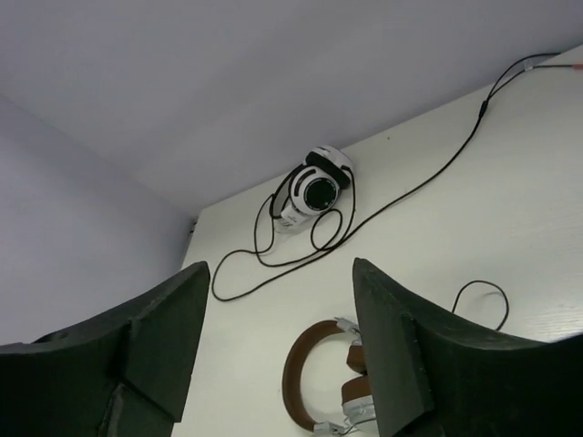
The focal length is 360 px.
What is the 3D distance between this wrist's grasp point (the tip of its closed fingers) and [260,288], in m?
0.592

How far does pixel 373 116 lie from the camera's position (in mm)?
725

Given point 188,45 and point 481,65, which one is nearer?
point 481,65

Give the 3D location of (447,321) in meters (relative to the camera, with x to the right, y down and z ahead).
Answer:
(0.035, 0.023, 0.082)

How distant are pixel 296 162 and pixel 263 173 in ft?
0.322

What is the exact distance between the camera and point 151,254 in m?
0.998

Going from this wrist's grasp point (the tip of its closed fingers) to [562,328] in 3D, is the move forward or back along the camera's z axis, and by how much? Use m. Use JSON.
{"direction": "forward", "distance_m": 0.229}

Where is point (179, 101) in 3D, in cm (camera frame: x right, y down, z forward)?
(-24.3, -25.7, 76.9)

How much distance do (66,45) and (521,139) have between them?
0.830 metres

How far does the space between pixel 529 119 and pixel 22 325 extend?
1005 millimetres

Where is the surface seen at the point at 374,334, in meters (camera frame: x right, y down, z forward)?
(0.025, 0.035, 0.111)

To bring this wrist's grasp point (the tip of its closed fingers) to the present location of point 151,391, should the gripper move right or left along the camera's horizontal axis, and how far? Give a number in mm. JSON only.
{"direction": "left", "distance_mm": 30}

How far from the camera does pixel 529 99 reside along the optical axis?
0.554m

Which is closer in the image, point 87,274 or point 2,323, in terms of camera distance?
point 2,323

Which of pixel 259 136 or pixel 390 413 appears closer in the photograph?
pixel 390 413

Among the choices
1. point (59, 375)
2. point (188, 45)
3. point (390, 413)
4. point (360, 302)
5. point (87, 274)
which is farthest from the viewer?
point (87, 274)

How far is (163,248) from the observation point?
3.390 ft

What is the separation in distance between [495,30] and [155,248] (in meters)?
0.920

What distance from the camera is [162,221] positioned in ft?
3.458

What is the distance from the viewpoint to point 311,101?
718 millimetres

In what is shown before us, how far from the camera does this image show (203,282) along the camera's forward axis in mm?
139

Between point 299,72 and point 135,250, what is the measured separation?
63.7 cm

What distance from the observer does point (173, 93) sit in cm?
75.3

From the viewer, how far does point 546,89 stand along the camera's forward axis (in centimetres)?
54.4

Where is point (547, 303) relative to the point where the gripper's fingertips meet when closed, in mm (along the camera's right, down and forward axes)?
(290, 73, 249)

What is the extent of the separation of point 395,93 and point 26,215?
82.6 cm

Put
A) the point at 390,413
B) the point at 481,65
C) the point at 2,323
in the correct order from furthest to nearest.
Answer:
the point at 2,323, the point at 481,65, the point at 390,413
